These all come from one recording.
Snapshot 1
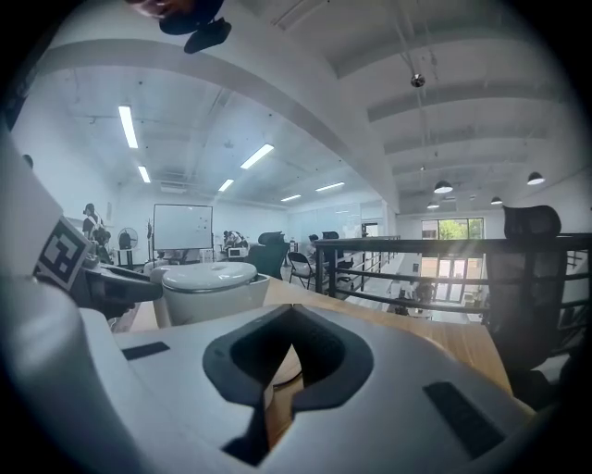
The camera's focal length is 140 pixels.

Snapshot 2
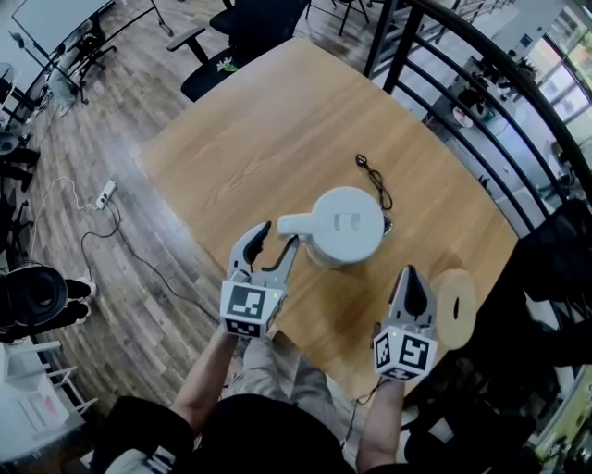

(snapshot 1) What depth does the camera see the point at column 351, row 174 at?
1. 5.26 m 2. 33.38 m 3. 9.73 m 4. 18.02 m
1.

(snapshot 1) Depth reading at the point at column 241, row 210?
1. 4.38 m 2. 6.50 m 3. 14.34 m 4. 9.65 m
2.

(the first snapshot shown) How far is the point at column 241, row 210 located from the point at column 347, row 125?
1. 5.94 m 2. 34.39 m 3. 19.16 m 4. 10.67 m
1.

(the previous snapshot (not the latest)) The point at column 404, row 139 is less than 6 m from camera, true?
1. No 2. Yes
2.

